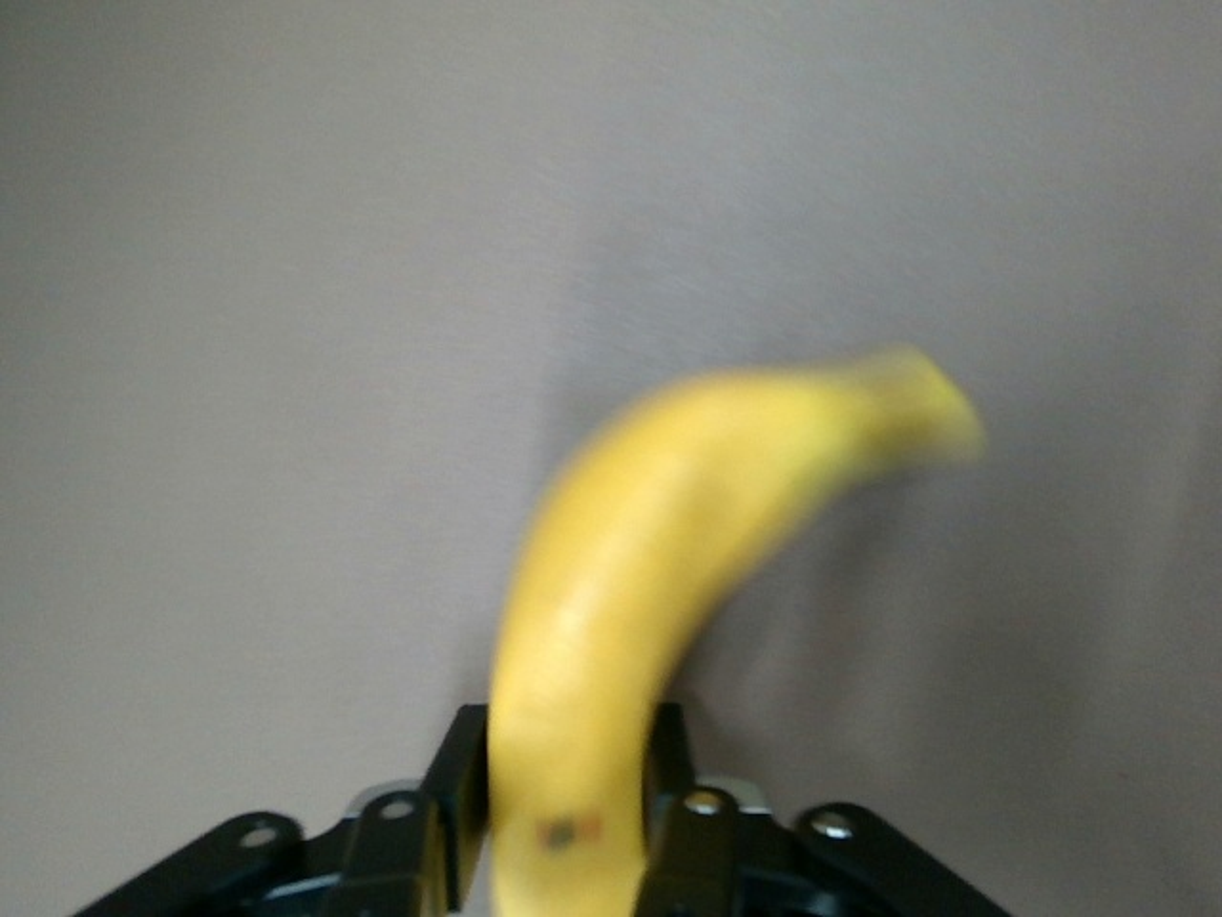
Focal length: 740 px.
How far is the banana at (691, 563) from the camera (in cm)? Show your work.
Physical size ≈ 11.7 cm
Edge pixels: (492, 830), (842, 364)
Size in the image = √((842 − 492)² + (830 − 364)²) = 583 px
Depth = focal length × physical size ÷ size in the image = 740 × 11.7 ÷ 583 = 14.9 cm
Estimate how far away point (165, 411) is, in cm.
18.1
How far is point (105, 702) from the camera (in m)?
0.182
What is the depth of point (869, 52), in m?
0.159
